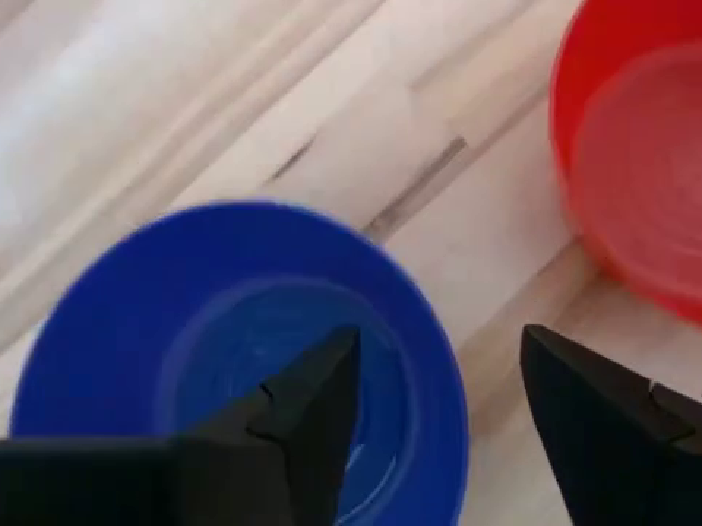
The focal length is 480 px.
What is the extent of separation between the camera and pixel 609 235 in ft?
0.496

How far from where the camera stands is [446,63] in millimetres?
174

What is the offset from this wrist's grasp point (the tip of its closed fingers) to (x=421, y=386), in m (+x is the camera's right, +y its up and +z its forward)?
(0.001, -0.018, 0.038)

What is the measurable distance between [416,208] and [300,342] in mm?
61

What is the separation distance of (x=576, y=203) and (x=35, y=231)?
7.84 inches

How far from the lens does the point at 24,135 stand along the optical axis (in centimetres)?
20.0

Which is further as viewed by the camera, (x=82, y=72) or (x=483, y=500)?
(x=82, y=72)

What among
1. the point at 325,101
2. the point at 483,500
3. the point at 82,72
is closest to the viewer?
the point at 483,500

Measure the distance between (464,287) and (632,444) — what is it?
0.099 meters

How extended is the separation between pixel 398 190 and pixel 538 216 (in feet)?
0.163

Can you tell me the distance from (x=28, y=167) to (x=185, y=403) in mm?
117

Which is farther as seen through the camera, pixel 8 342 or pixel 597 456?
pixel 8 342

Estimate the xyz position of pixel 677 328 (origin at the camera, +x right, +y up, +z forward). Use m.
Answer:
(0.106, -0.021, 0.142)

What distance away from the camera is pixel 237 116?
185 mm

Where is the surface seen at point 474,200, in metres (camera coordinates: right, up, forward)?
(0.043, 0.022, 0.162)

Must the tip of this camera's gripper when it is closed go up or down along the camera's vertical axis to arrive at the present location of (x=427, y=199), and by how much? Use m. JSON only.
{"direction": "up", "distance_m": 0.043}

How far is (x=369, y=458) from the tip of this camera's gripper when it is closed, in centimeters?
6.3

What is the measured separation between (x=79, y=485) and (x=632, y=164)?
0.569 feet

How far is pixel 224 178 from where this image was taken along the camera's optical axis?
18.1cm

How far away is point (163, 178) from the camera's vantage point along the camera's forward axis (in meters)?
0.186

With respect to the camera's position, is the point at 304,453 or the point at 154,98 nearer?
the point at 304,453

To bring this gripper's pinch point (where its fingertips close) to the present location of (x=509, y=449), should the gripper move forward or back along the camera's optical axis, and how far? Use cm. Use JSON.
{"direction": "forward", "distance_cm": 3.8}

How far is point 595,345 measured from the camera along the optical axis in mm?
146

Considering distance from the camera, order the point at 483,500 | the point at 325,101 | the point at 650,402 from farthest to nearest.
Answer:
the point at 325,101 → the point at 483,500 → the point at 650,402

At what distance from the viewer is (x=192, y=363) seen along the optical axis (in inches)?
6.14

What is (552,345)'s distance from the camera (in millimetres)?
87

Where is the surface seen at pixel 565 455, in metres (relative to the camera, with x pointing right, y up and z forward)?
(0.039, -0.035, 0.081)
